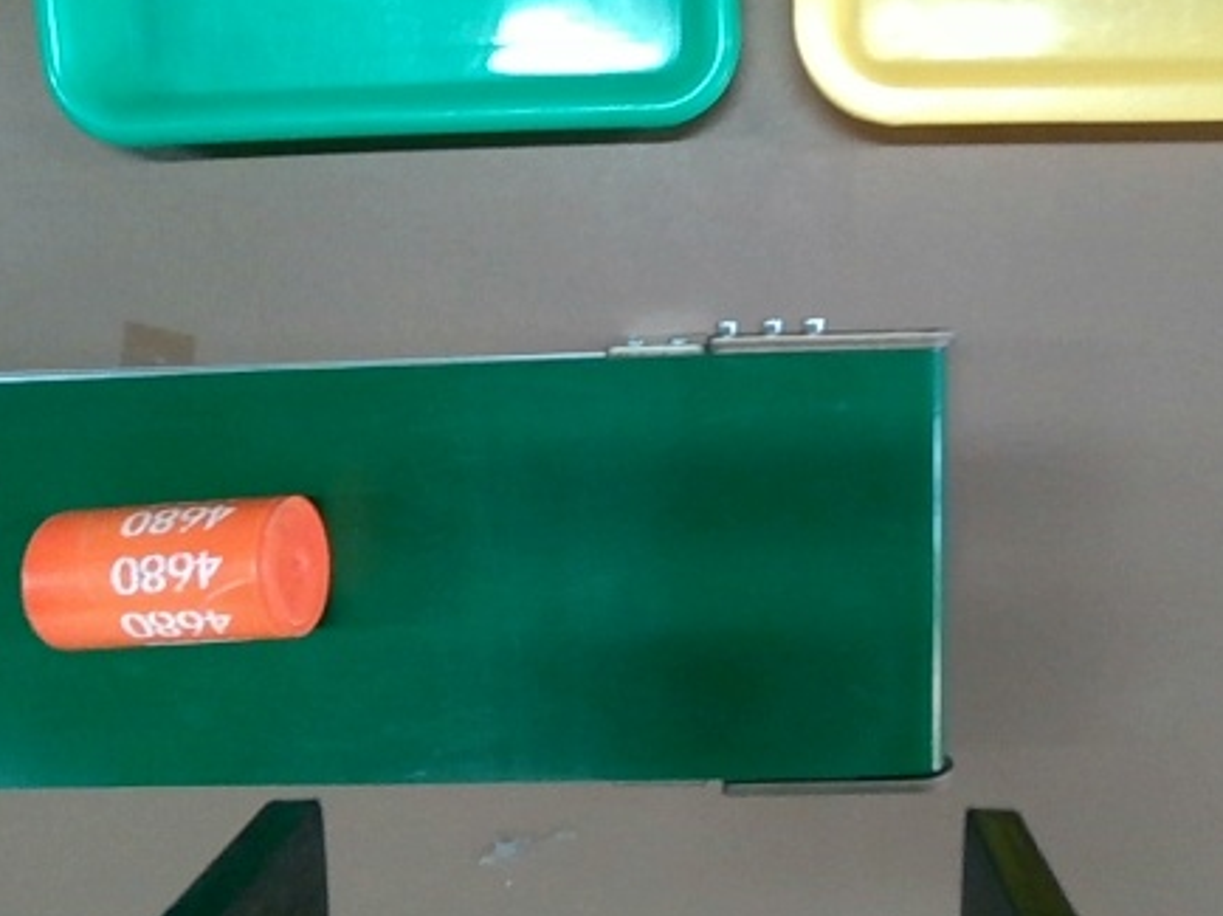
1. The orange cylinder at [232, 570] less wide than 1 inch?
No
